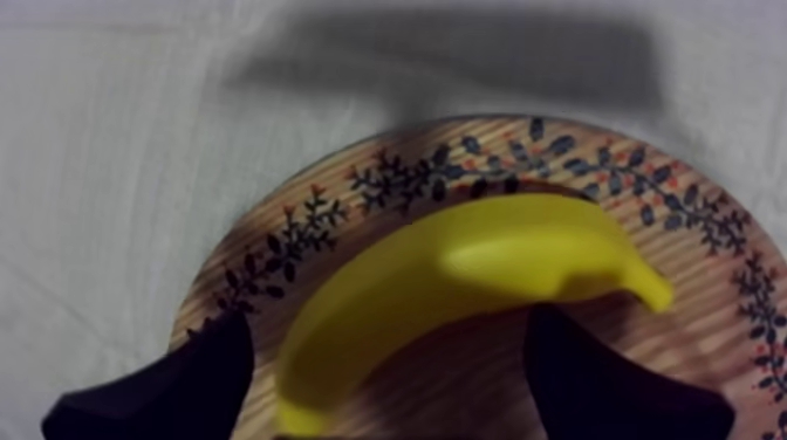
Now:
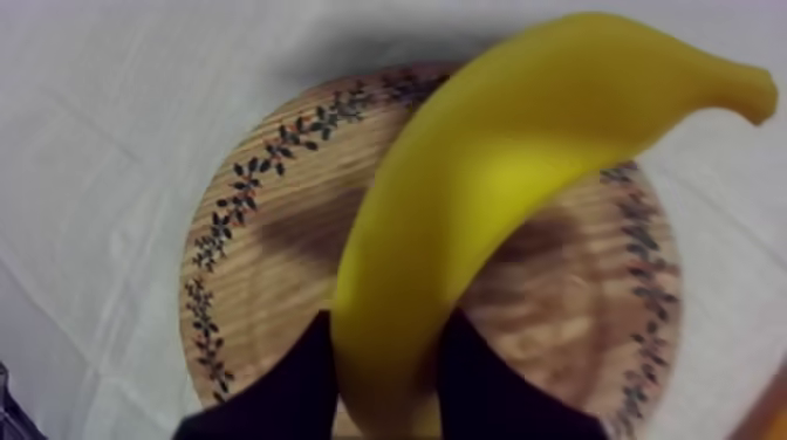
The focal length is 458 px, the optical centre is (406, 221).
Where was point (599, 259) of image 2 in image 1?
[712, 360]
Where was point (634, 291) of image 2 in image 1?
[760, 385]
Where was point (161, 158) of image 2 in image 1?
[104, 325]
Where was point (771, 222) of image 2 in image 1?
out of view
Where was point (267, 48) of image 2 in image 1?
[180, 159]
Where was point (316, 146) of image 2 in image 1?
[278, 296]
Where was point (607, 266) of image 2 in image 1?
[722, 365]
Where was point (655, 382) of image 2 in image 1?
out of view
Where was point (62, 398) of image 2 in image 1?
out of view
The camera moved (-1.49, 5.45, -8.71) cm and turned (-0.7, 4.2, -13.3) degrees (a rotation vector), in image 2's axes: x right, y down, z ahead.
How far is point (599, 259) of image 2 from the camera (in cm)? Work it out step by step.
Match in image 1: (712, 360)
Lens distortion: too large to triangulate
Depth by eye: about 23.5 cm
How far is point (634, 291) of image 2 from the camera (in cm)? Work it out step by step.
Match in image 1: (760, 385)
Lens distortion: too large to triangulate
Depth by eye: about 23.1 cm
